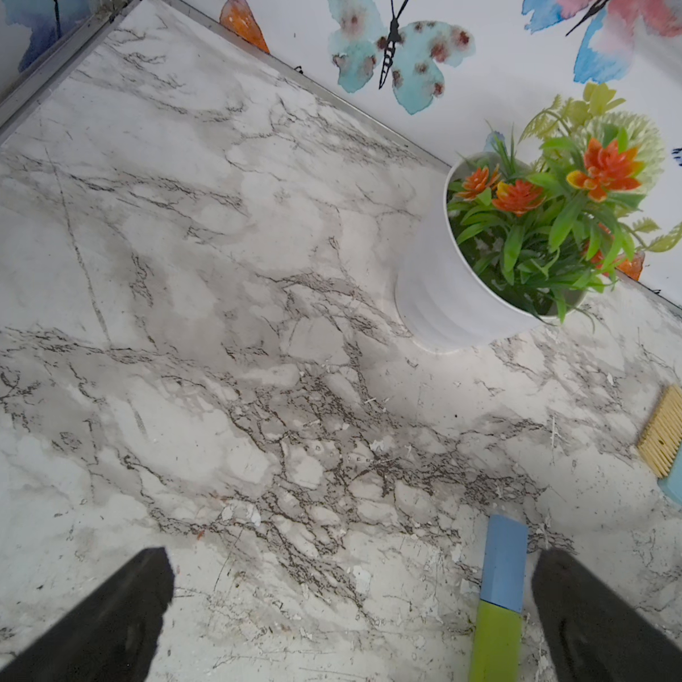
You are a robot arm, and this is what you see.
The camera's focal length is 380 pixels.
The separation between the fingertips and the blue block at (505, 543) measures twenty-six centimetres.
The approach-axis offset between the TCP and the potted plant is seventeen centimetres.
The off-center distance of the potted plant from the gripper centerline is eleven centimetres right.
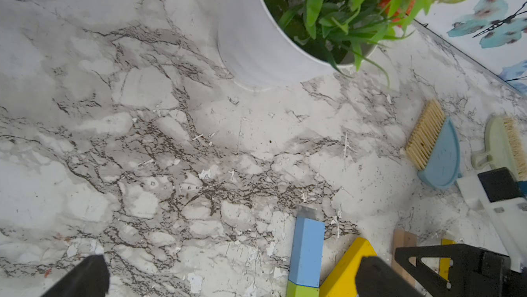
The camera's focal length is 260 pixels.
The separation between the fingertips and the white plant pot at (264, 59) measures fifteen centimetres.
